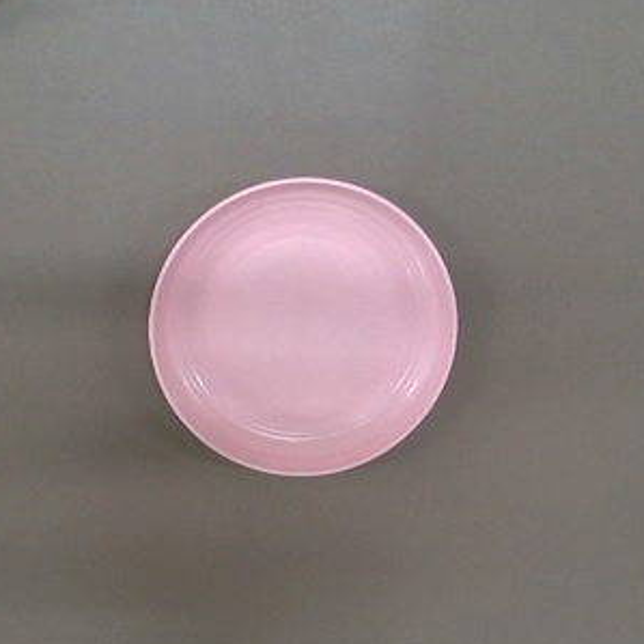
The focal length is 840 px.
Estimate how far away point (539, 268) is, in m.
0.550
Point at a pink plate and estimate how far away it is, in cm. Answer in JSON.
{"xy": [304, 298], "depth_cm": 55.1}
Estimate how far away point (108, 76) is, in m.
0.506
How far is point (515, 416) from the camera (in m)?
0.583
